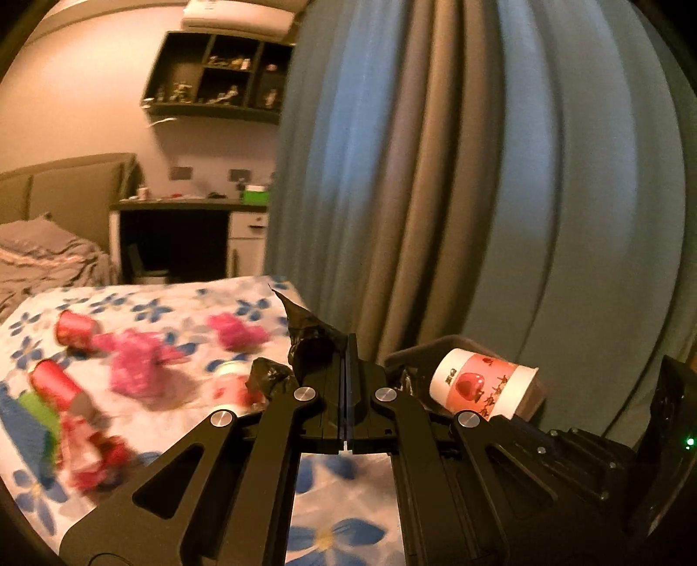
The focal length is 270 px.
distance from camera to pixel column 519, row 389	5.8 inches.
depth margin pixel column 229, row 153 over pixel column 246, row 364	55.2 inches.
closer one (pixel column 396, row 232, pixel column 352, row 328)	Pixel column 396, row 232.
